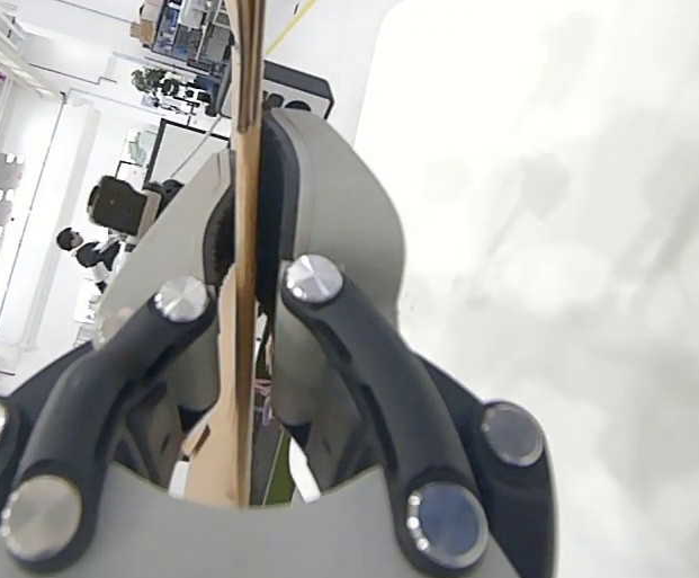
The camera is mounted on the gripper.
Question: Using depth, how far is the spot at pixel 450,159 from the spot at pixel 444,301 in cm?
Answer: 12.4 centimetres.

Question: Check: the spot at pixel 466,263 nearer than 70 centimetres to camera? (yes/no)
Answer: Yes.

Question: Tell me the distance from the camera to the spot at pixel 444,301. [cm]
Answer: 46.9 centimetres.

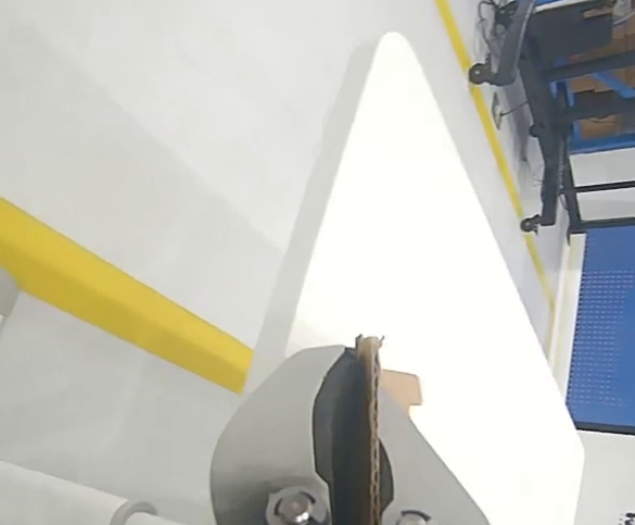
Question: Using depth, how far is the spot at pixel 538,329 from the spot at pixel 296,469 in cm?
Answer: 342.8 centimetres.

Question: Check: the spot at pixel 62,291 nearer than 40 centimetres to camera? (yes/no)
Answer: No.

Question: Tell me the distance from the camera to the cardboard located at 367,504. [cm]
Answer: 9.7 centimetres.

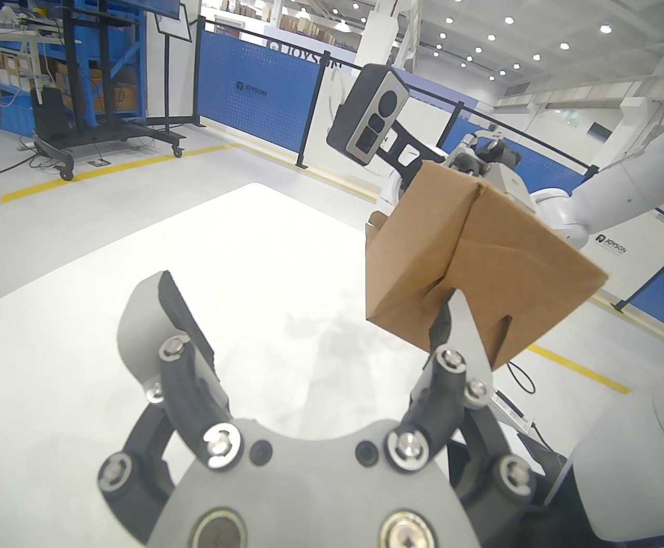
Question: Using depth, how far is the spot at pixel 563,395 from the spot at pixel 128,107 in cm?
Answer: 417.3 centimetres.

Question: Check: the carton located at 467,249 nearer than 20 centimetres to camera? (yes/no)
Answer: Yes.

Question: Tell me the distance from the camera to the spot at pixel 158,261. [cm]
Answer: 40.3 centimetres.

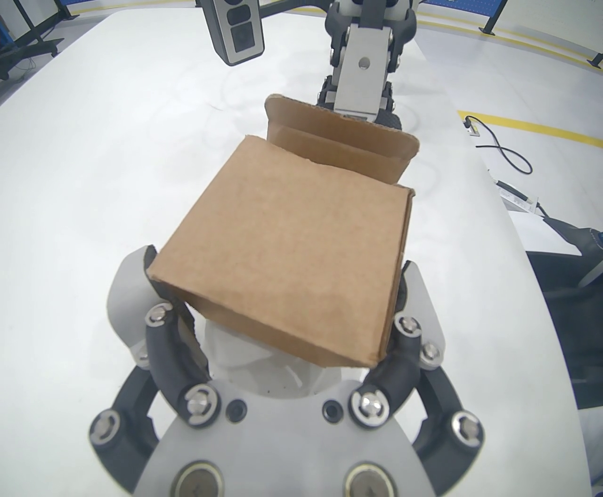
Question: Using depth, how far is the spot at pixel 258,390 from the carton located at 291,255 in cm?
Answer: 9.2 centimetres.

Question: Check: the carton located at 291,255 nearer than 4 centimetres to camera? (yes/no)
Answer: No.

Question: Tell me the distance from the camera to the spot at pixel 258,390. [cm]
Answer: 12.8 centimetres.

